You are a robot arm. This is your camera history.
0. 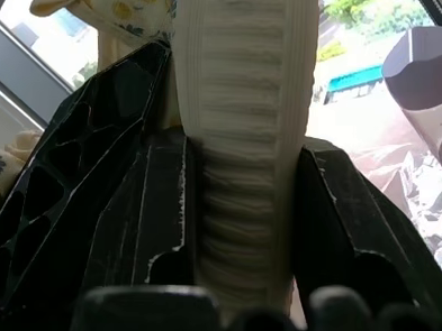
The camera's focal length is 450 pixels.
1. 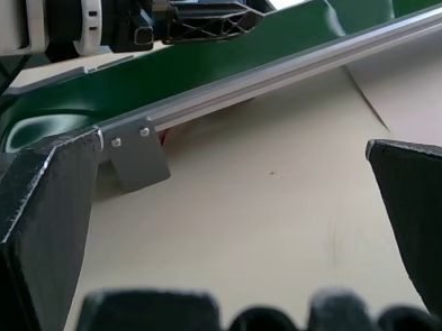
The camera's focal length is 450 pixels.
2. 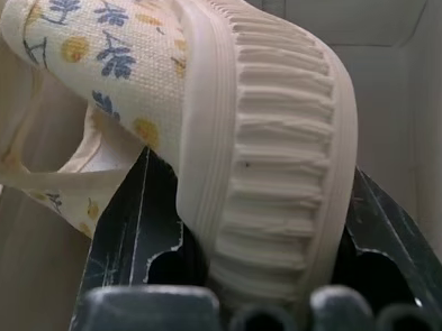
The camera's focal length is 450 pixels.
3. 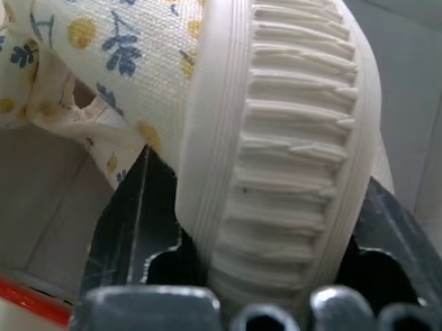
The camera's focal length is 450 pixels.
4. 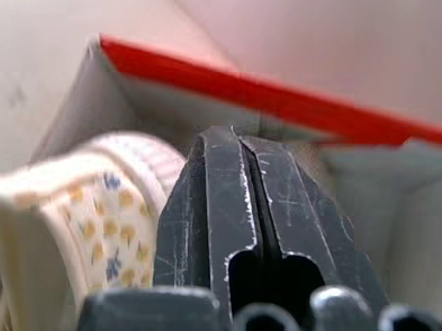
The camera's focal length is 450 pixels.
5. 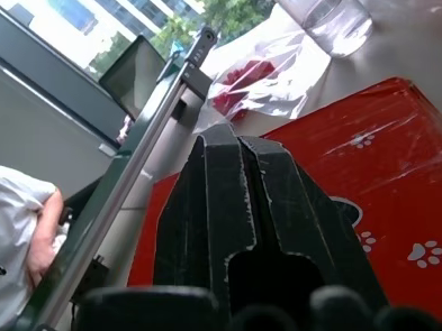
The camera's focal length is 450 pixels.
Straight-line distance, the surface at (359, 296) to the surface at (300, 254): 10 millimetres.
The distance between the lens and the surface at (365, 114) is 233 millimetres.
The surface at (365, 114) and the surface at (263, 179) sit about 174 millimetres from each other.
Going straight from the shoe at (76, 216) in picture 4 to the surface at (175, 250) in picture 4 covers 64 millimetres.
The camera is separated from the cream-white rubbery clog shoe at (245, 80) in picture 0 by 77 millimetres.
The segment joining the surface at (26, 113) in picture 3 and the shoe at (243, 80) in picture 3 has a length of 81 millimetres.
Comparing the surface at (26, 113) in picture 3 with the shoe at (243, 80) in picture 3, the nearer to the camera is the shoe at (243, 80) in picture 3.
